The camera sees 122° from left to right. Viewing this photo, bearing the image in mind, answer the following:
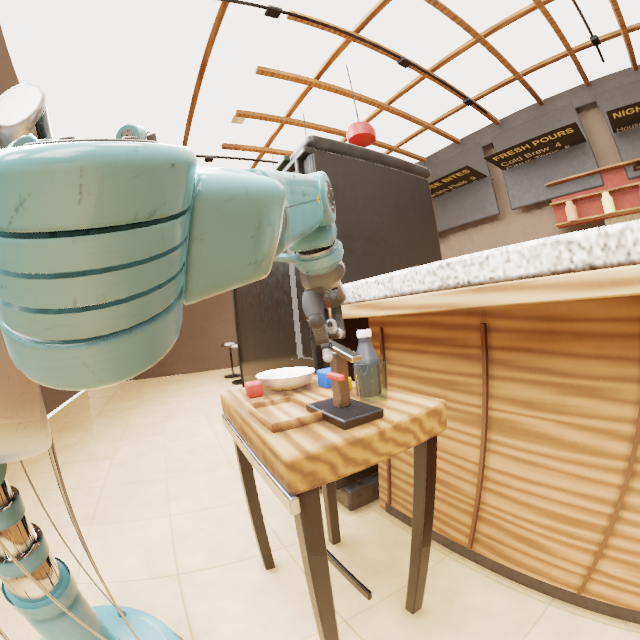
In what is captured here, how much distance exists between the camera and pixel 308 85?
9.549ft

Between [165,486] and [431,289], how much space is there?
1.97 meters

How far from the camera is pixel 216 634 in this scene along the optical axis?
55.8 cm

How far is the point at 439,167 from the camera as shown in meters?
4.82

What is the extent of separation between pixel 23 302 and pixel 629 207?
15.470ft

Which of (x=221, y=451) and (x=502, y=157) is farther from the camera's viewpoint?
(x=502, y=157)

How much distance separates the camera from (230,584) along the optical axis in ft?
2.70

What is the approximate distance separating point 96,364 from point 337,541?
140.4cm

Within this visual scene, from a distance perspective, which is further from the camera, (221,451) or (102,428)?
(102,428)

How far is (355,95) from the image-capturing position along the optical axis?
3.16 meters

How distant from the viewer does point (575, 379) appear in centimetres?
55.9

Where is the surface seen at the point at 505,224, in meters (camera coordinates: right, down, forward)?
(3.019, -1.554, 4.077)

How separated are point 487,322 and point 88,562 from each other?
1.92m

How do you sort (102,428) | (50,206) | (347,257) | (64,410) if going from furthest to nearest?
(64,410)
(102,428)
(347,257)
(50,206)

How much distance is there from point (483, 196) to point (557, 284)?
15.633ft

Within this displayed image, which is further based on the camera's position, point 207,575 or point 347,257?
point 347,257

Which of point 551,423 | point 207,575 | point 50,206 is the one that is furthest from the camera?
point 207,575

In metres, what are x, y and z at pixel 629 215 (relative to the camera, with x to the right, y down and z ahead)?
(3.970, -1.340, 2.199)

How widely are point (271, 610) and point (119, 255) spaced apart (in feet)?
4.02

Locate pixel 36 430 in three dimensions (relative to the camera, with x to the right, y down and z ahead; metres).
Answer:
(-0.368, 0.143, 0.247)

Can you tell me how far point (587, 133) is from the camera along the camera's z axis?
2.45m

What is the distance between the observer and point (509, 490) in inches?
28.14

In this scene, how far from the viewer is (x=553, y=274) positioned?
46.1 centimetres
